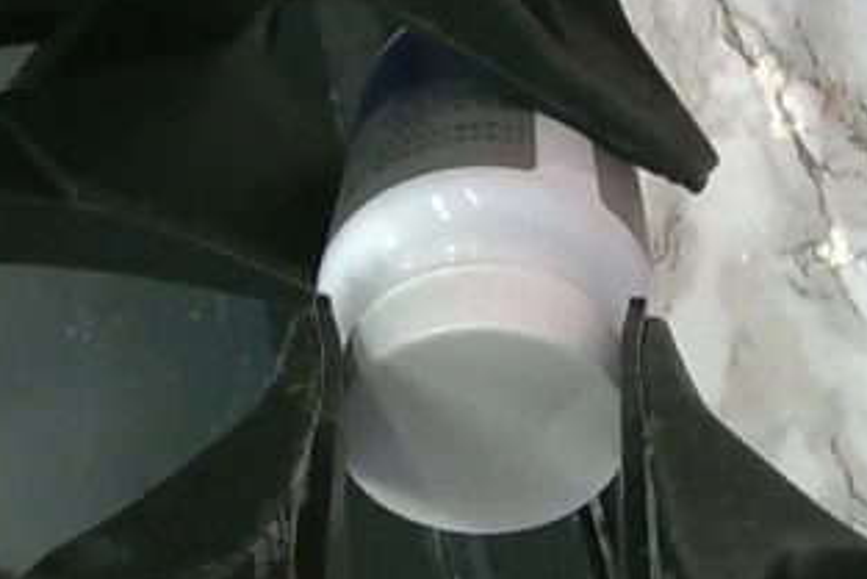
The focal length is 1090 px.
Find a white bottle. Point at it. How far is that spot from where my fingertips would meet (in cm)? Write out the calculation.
Where the fingertips would meet: pixel (505, 338), depth ≈ 14.9 cm
White bottle: pixel (483, 264), depth ≈ 14.1 cm
Ahead = object depth - fingertip depth = 14.1 - 14.9 = -0.8 cm
Right of the fingertips ≈ -0.3 cm
Down from the fingertips ≈ -1.1 cm
Straight-line distance = √(ahead² + right² + down²) = √((-0.8)² + (-0.3)² + (-1.1)²) = 1.4 cm
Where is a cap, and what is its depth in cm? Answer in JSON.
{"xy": [483, 416], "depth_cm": 13.9}
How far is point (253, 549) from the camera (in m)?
0.081
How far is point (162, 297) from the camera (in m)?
0.496
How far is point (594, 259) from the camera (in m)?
0.148
